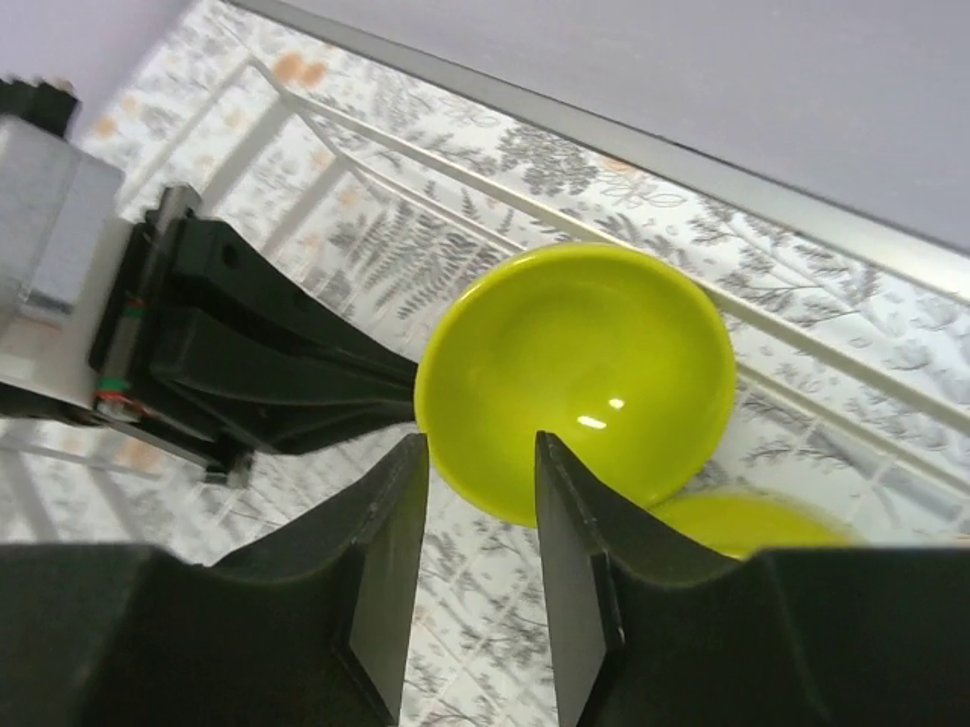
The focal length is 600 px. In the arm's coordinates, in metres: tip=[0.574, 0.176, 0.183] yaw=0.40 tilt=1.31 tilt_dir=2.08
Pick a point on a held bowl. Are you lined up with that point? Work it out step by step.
Held bowl: pixel (575, 380)
Spot straight below the gripper: (605, 537)
Offset right in the image ≈ 0.007 m (measured in the arm's xy plane; from this camera angle, the point appears left of the landing spot)
Offset up in the image ≈ 0.052 m
Image right, in the arm's axes = (cos(yaw), sin(yaw)) = (cos(0.40), sin(0.40)) = (0.921, 0.389)
Image up, in the arm's axes = (-sin(yaw), cos(yaw)) = (-0.389, 0.921)
Move = offset right × image right + offset up × image up = 0.007 × (0.921, 0.389) + 0.052 × (-0.389, 0.921) = (-0.014, 0.051) m
Goal = tip + move = (0.574, 0.176) + (-0.014, 0.051) = (0.560, 0.227) m
Distance to move = √((-0.014)² + 0.051²) = 0.053 m
Lined up (within 0.02 m)? 0.053 ≥ 0.02, so no
